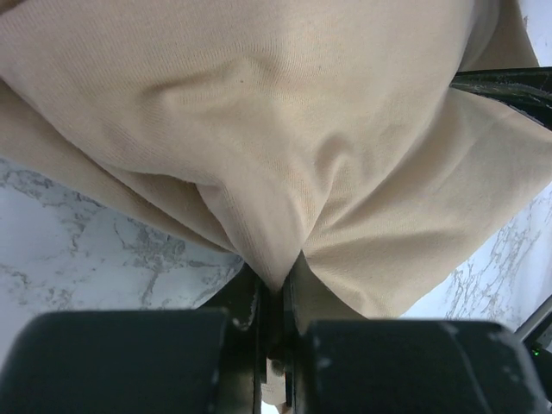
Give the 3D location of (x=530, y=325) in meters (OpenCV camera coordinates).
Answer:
(0.363, 0.171, 0.488)

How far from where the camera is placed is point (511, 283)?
379 mm

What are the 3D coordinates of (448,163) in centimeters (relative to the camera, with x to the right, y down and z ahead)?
(8.8, -2.4, 17.6)

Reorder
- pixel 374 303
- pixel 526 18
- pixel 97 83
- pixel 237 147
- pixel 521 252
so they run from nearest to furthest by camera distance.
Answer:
pixel 97 83 → pixel 237 147 → pixel 374 303 → pixel 526 18 → pixel 521 252

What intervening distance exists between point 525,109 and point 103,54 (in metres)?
0.189

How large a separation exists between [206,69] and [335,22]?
2.11 inches

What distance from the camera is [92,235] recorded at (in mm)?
114

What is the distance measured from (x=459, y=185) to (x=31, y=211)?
0.625ft

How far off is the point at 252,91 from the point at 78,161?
0.196 ft

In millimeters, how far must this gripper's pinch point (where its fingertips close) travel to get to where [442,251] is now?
96

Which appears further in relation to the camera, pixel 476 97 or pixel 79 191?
pixel 476 97

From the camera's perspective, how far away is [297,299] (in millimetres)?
86

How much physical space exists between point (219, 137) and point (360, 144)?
68mm

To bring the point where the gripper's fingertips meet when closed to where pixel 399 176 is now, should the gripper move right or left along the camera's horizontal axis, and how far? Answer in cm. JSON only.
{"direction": "right", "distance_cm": 6.1}

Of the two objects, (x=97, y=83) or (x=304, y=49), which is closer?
(x=97, y=83)

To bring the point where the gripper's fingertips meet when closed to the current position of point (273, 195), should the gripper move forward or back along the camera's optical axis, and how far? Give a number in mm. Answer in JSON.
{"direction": "back", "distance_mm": 31}

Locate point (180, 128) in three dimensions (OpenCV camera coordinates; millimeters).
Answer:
(-30, -24, 102)

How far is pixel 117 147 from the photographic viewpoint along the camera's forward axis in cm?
9.5

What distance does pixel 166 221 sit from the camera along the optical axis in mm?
117

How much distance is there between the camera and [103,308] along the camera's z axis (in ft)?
0.407

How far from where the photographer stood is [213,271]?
5.76 inches

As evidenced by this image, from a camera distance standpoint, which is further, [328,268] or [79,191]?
[328,268]

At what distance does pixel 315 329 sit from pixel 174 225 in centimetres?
9.4

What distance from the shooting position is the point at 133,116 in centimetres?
9.7

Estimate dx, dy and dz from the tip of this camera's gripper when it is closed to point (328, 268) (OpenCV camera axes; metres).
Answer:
(0.024, 0.010, 0.010)

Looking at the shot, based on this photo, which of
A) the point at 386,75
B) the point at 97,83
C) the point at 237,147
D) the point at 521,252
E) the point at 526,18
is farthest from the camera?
the point at 521,252

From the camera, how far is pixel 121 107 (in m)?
0.096
